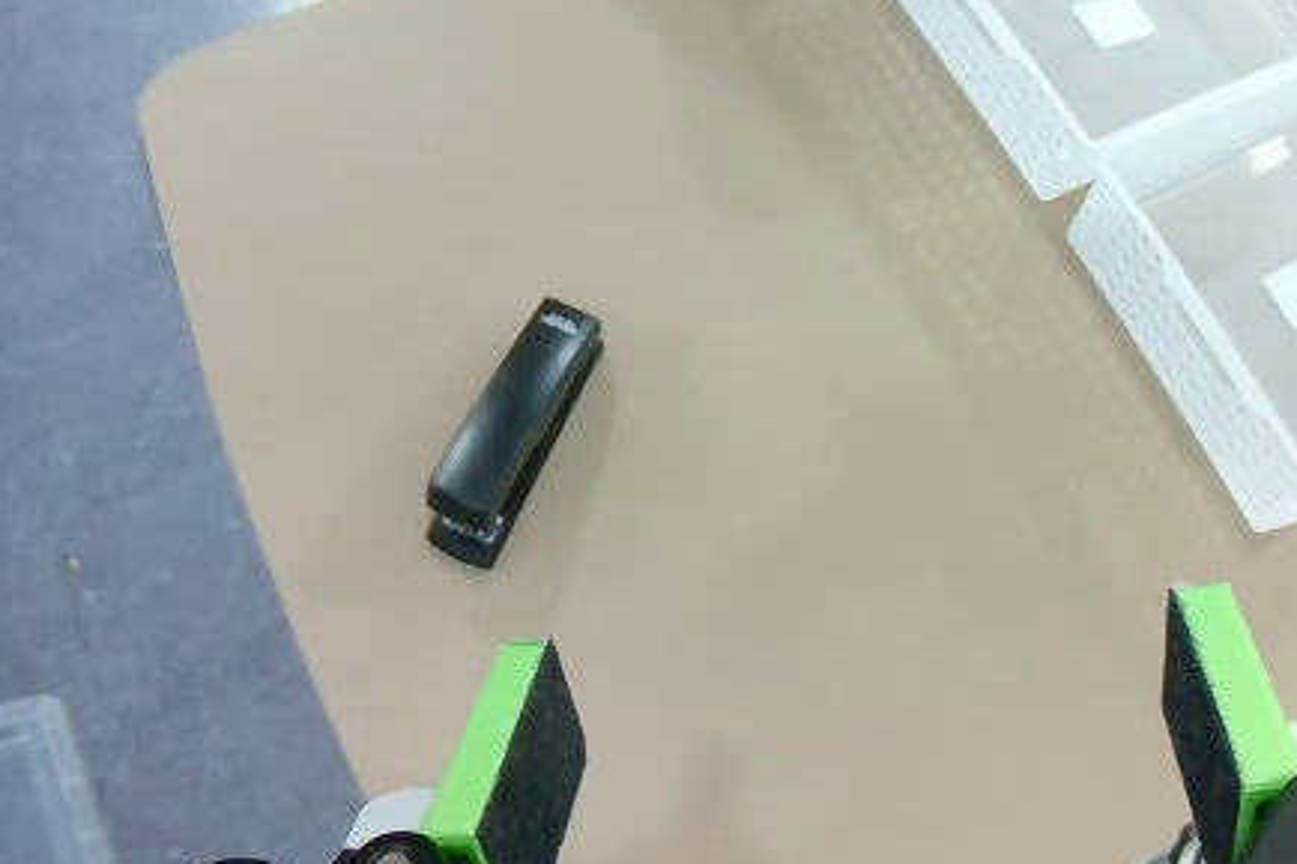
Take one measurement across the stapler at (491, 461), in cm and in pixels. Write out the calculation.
Actual size ≈ 11.9 cm
Edge pixels: (446, 551), (570, 308)
Apparent size = sqrt((570 - 446)^2 + (551 - 308)^2) = 273 px
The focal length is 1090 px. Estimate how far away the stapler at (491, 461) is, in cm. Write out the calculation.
Distance = focal length * actual size / apparent size = 1090 * 11.9 / 273 = 47.5 cm
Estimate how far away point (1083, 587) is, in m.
0.500
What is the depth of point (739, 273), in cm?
53.9
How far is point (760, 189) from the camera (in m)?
0.560
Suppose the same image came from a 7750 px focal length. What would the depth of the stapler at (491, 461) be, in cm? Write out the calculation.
Distance = focal length * actual size / apparent size = 7750 * 11.9 / 273 = 337.8 cm
